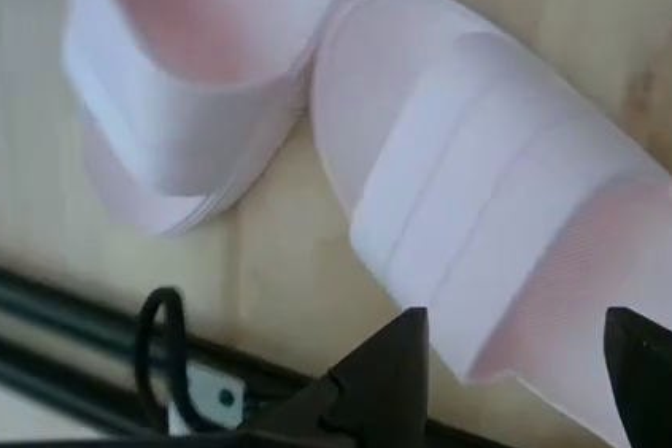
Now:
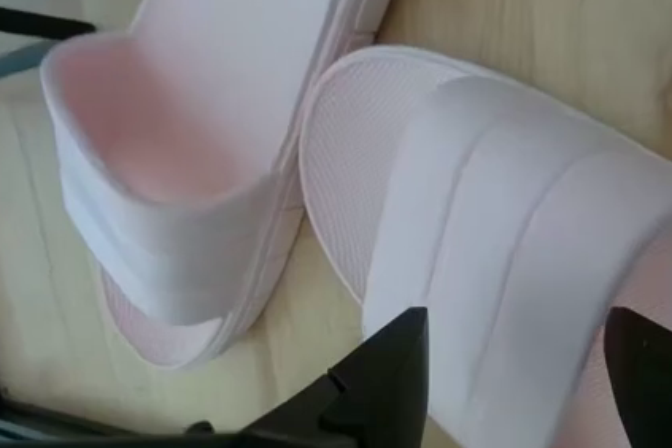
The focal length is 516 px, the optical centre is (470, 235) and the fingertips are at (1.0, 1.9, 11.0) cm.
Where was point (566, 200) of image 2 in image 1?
[542, 154]
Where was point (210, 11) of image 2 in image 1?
out of view
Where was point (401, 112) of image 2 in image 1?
[421, 49]
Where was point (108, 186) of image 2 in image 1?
[137, 50]
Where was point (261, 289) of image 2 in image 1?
[246, 177]
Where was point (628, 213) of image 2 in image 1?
[584, 169]
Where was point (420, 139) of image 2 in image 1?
[434, 77]
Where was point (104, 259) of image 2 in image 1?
[102, 117]
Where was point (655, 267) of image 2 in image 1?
[596, 215]
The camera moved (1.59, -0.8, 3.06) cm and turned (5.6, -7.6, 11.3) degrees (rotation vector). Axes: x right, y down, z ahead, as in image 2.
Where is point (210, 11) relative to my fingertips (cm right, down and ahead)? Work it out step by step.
In image 1: out of view, so can't triangulate
Depth by eye ≈ 17.8 cm
Right of the camera = (x − centre x) × depth / focal length = (210 − 470) × 17.8 / 516 = -9.0 cm
Down from the camera = (y − centre y) × depth / focal length = (11 − 235) × 17.8 / 516 = -7.7 cm
From the fingertips = (right, down, depth) − fingertips = (-9.0, -7.7, 17.8) − (1.0, 1.9, 11.0) = (-10.0, -9.6, 6.8) cm
Would the fingertips close on that exact spot? no
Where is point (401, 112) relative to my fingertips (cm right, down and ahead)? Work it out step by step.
In image 1: (421, 49)
Lens distortion: small
Without the rotation = (421, 49) rotated by (-5.6, 7.6, -11.3) degrees = (460, 111)
Shift in x = 460 − 401 = 59 px
Pixels from centre = 460 − 470 = -10 px
Depth = (focal length × move right − pixels from centre × move ahead) / shift = (516 × 1.59 − (-10) × 3.06) / 59 = (820.44 − (-30.6)) / 59 = 851.04 / 59 = 14.4 cm
Right of the camera = (x − centre x) × depth / focal length = (401 − 470) × 14.4 / 516 = -1.9 cm
Down from the camera = (y − centre y) × depth / focal length = (112 − 235) × 14.4 / 516 = -3.4 cm
From the fingertips = (right, down, depth) − fingertips = (-1.9, -3.4, 14.4) − (1.0, 1.9, 11.0) = (-2.9, -5.3, 3.4) cm
Would the fingertips close on that exact spot? no
